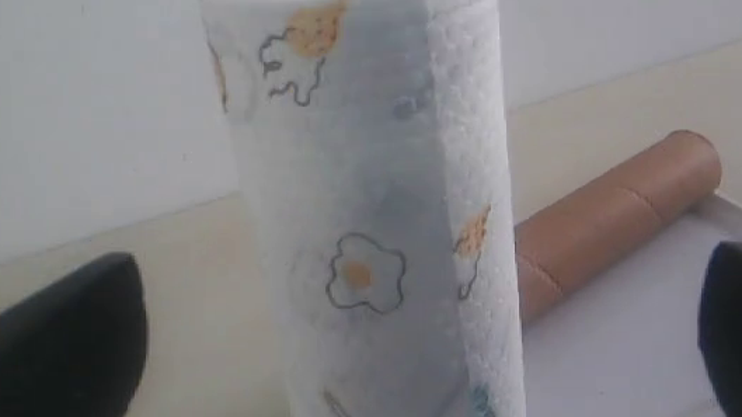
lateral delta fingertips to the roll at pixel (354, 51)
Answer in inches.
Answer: 0.7 in left
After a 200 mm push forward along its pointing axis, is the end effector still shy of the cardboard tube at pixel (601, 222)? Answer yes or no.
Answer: yes
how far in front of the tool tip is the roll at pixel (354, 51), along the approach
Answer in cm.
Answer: 5.5 cm
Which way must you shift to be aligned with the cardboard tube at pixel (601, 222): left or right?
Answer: right
